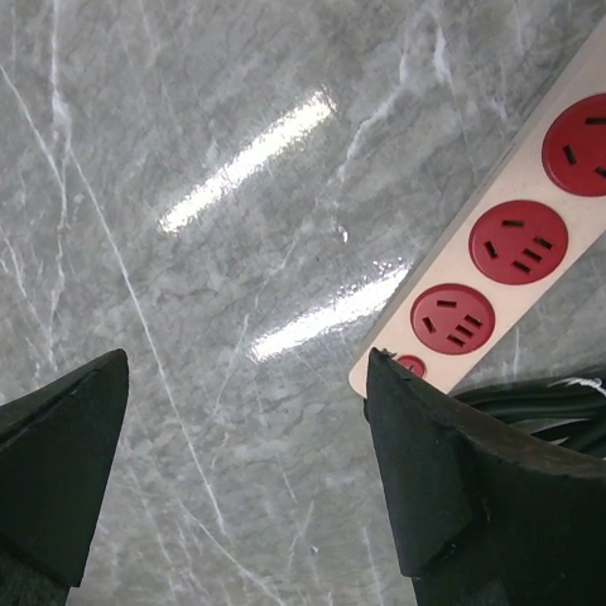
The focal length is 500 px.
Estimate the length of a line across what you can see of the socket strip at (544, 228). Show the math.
Actual span ≈ 4.7 cm
Opposite edges: (485, 183), (580, 255)
Span in pixels = √((580 − 485)² + (255 − 183)²) = 119 px
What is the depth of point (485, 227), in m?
0.204
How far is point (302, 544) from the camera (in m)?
0.391
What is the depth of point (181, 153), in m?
0.279
